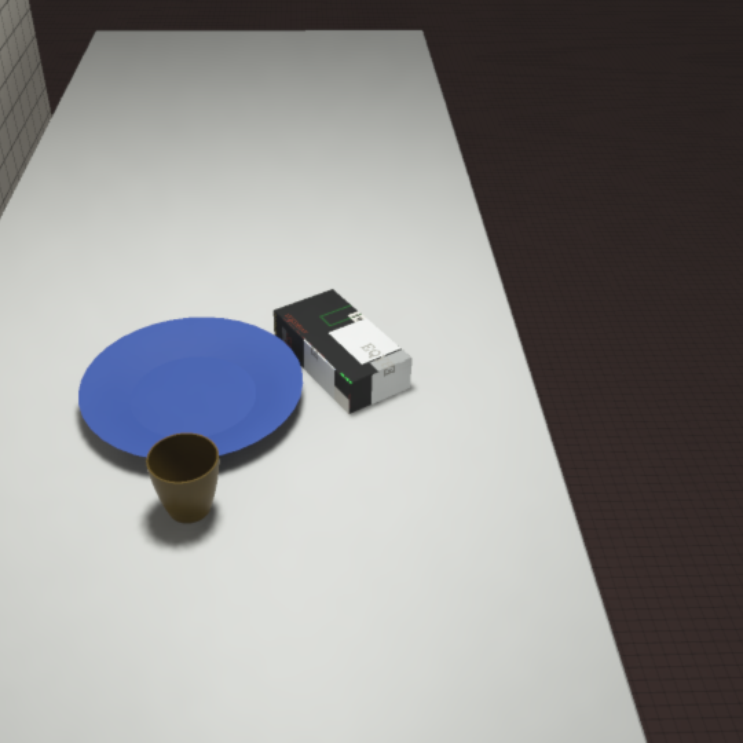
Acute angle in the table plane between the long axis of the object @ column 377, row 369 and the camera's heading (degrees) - 36 deg
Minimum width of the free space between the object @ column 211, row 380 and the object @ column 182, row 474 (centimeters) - 1cm
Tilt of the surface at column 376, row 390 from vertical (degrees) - 0 deg
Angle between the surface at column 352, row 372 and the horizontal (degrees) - 1 deg
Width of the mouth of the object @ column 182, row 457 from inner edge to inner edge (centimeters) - 5cm
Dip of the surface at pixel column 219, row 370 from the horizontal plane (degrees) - 0 deg
